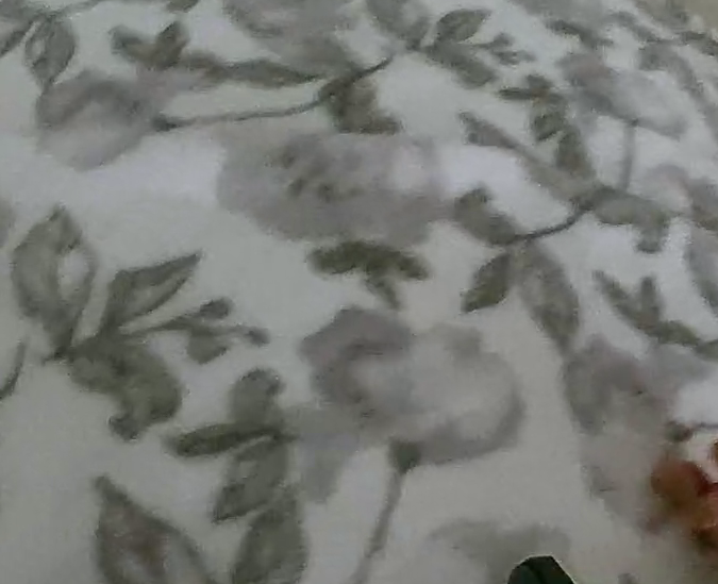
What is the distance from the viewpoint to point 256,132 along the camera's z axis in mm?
213

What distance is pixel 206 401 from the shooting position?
16.9 cm

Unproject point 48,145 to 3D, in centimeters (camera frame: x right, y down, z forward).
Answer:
(-10.0, -5.1, 19.5)

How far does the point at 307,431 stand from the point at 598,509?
9.1cm

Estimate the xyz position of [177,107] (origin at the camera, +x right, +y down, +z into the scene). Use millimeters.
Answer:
(-61, -66, 216)

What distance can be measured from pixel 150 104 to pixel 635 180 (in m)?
0.19

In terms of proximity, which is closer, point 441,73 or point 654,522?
point 654,522

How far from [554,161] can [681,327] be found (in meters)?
0.08

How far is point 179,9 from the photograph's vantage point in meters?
0.24

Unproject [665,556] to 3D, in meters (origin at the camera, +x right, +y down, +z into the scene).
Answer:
(0.099, 0.077, 0.177)

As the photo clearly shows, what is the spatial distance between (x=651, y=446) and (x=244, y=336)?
13.3cm

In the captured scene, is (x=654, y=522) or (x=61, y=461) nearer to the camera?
(x=61, y=461)

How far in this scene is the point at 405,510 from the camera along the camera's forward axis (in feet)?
0.55

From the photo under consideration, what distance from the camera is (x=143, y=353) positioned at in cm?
17.1

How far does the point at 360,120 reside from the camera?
23.0 cm

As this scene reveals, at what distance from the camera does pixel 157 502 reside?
15.3 cm

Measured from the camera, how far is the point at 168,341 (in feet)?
0.57

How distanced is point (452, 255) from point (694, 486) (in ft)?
0.35

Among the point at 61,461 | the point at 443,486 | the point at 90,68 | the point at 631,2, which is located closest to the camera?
the point at 61,461

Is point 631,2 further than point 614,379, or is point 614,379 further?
point 631,2

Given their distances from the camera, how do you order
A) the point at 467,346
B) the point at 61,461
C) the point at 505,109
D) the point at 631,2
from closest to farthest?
1. the point at 61,461
2. the point at 467,346
3. the point at 505,109
4. the point at 631,2

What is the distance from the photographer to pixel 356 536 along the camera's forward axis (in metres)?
0.16

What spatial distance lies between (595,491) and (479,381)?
0.05 m
